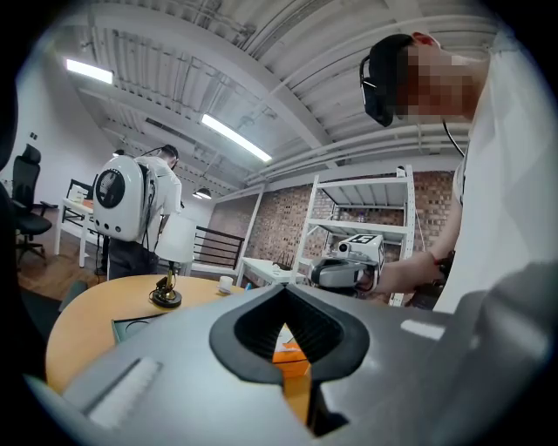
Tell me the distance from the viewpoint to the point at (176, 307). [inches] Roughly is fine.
Close to 16 in.
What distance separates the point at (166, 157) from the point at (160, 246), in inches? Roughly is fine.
My estimate is 46 in.
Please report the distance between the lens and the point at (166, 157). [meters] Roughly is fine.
About 0.98 m.
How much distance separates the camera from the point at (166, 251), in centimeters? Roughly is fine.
Somewhere near 38 cm.
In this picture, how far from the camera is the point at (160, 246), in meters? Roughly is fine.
The depth is 0.38 m.
